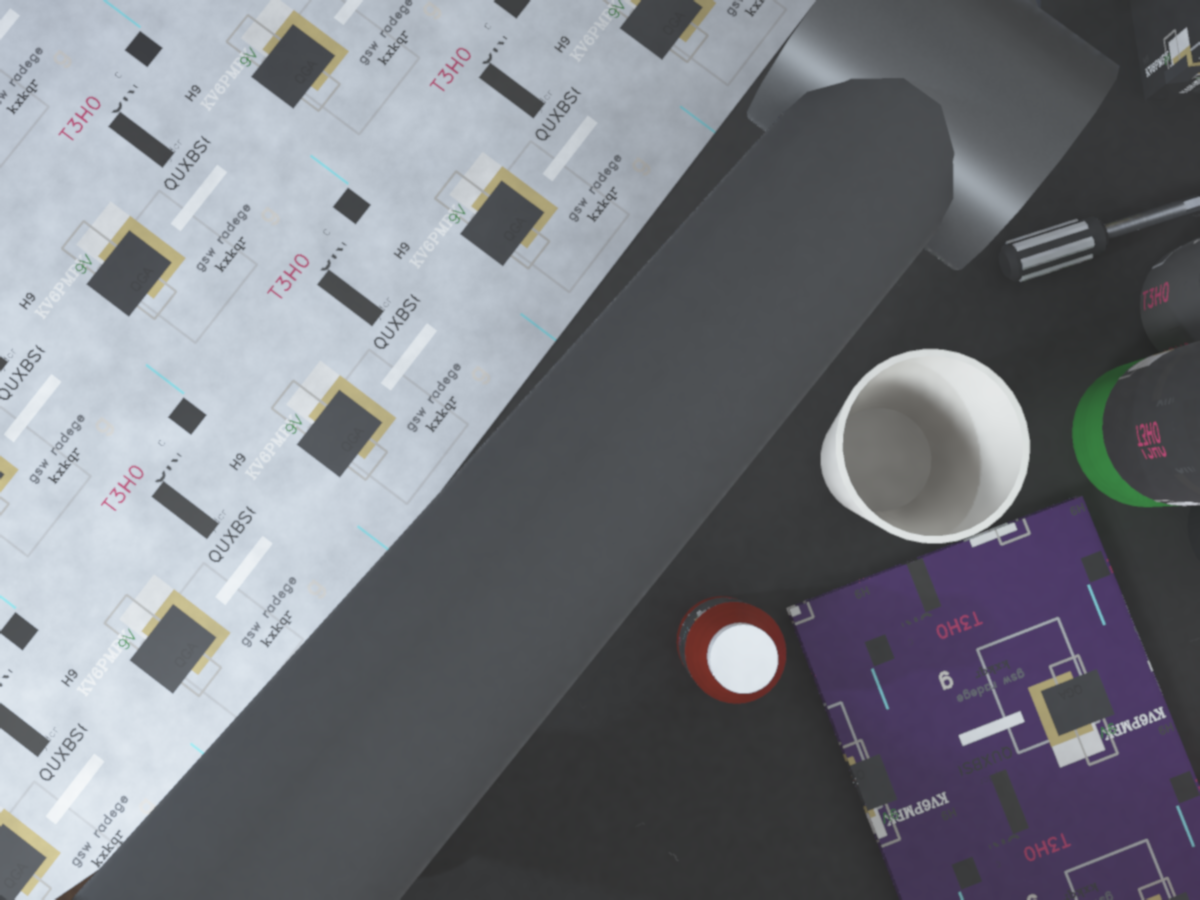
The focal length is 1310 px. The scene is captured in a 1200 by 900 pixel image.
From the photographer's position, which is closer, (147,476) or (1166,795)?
(1166,795)

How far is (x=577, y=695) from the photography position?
67.5 cm

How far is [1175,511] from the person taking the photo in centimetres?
68.4

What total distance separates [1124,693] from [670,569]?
0.239 meters

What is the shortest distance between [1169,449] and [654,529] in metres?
0.362

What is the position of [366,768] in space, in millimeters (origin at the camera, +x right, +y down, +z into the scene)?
(-49, 67, 274)

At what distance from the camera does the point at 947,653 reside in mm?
666

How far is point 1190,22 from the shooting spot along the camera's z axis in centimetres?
63.9

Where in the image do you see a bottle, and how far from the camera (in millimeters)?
(731, 649), 581 millimeters

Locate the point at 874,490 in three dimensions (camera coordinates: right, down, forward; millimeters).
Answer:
(142, 21, 679)

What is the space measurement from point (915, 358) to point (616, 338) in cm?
29.5

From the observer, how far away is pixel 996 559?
0.669 metres

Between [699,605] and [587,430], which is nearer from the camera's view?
[587,430]

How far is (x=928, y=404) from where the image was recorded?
0.649 m

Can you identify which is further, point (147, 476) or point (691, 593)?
point (147, 476)

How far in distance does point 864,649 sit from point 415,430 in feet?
2.458

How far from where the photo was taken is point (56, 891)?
1298 millimetres

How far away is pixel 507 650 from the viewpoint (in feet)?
0.944
